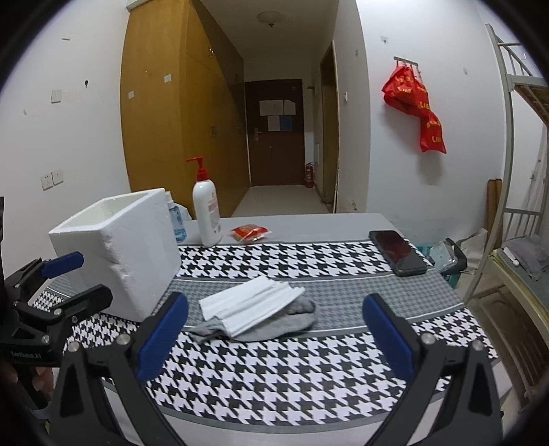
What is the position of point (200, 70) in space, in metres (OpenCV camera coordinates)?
(-0.667, -1.461, 1.376)

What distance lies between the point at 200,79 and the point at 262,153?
91.46 inches

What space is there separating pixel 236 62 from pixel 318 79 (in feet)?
4.405

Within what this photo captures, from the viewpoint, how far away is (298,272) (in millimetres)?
367

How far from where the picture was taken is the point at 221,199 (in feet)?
7.391

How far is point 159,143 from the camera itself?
129.5cm

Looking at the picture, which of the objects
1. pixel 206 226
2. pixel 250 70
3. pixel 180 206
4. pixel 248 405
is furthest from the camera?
pixel 250 70

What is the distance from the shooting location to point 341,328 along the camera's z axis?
248 mm

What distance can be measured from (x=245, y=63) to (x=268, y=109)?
108.2cm

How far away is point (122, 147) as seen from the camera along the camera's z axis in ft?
4.222

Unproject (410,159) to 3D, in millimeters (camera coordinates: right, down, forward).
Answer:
(922, -507, 1150)

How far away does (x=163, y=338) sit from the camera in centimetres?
7.6

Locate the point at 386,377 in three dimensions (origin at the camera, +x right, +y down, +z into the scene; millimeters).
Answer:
(126, 162, 170)

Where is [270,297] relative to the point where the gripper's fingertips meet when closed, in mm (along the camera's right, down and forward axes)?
(-8, 54, 159)

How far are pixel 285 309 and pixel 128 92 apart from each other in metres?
1.895

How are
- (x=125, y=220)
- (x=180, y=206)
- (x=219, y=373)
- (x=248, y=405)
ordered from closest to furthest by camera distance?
(x=248, y=405), (x=219, y=373), (x=125, y=220), (x=180, y=206)

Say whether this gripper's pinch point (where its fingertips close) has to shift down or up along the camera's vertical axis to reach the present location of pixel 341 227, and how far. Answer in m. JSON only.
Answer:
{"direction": "up", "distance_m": 0.051}

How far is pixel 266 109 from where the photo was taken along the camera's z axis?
3.329m

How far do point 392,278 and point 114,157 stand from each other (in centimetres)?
183.7

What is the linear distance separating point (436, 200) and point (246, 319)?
1671mm

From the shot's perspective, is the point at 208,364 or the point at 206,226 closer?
the point at 208,364

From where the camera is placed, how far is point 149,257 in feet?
0.931

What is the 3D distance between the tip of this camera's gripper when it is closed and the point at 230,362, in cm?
15.1

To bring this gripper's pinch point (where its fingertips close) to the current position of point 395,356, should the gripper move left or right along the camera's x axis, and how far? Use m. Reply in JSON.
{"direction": "right", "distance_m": 0.049}

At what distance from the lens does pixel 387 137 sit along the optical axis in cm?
111.0

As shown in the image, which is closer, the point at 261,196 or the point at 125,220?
the point at 125,220
